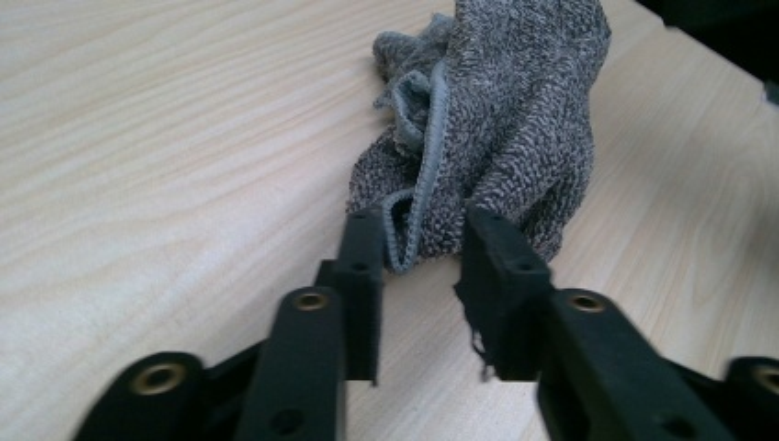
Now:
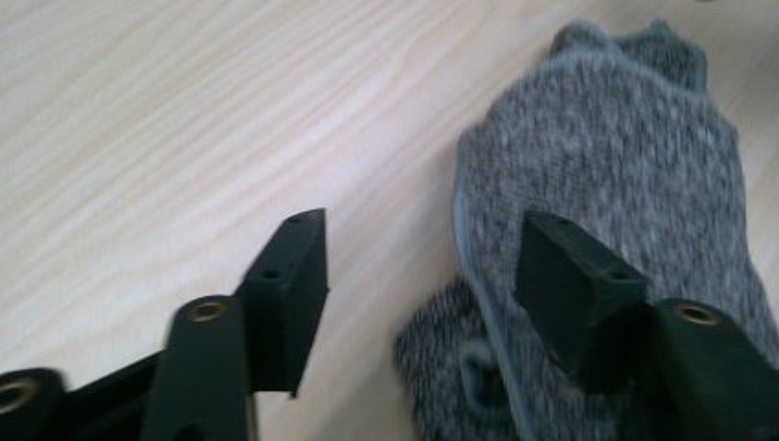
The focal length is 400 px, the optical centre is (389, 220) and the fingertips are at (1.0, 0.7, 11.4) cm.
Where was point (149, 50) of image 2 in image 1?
[149, 40]
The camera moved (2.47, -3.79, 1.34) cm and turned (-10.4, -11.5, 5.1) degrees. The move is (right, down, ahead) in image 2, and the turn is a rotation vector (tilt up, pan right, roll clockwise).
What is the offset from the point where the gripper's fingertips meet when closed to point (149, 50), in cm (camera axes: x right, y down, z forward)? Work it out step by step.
Match in image 1: (149, 40)
Lens distortion: small
Without the rotation = (149, 40) rotated by (10.4, 11.5, -5.1) degrees = (214, -12)
Parallax in x = 214 - 149 = 65 px
Pixels from centre = 214 - 389 = -175 px
Depth = (focal length * move right - pixels from centre * move ahead) / parallax = (400 * 2.47 - (-175) * 1.34) / 65 = (988 - (-234.5)) / 65 = 1222.5 / 65 = 18.8 cm
Right of the camera: about -11.4 cm
Down from the camera: about -8.1 cm
From the fingertips = (right, down, depth) - fingertips = (-11.4, -8.1, 18.8) - (1.0, 0.7, 11.4) = (-12.4, -8.8, 7.4) cm
Between the fingers? no
